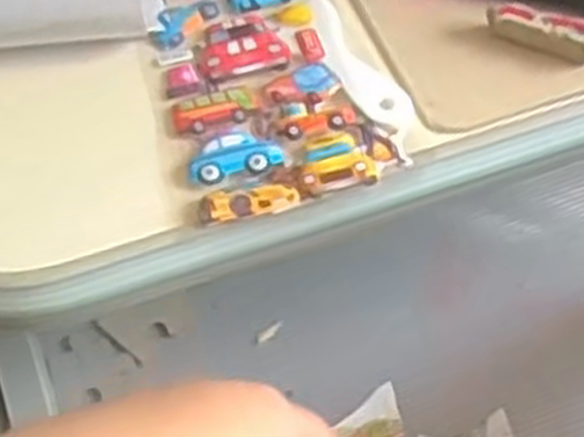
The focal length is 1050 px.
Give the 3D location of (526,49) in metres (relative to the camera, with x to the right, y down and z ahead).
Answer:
(0.078, -0.056, 0.353)

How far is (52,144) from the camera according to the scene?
0.344m

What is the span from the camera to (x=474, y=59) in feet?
1.164

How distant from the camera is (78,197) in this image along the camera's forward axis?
33.0cm

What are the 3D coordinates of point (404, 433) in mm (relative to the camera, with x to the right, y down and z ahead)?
(45, 86, 415)

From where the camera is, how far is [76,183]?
334 mm

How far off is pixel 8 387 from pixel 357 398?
0.136 metres

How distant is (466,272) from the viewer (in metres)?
0.458

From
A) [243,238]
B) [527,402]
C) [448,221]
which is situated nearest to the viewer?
[243,238]

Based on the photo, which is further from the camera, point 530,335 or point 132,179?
point 530,335

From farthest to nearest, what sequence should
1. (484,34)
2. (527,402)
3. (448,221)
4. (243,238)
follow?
(448,221), (527,402), (484,34), (243,238)

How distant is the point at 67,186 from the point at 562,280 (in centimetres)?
22.6

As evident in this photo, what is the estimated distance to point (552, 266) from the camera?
0.457m

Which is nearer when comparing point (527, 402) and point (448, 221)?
point (527, 402)

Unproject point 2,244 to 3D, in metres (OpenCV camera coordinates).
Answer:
(-0.087, 0.008, 0.319)

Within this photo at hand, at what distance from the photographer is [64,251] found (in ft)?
1.038

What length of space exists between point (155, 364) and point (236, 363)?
0.034 metres

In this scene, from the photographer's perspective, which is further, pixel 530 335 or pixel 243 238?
pixel 530 335

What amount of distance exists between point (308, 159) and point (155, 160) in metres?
0.049

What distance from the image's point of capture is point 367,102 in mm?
343

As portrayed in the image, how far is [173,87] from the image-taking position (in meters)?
0.352

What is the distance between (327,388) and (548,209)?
0.438 ft

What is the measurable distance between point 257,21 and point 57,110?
0.244 ft
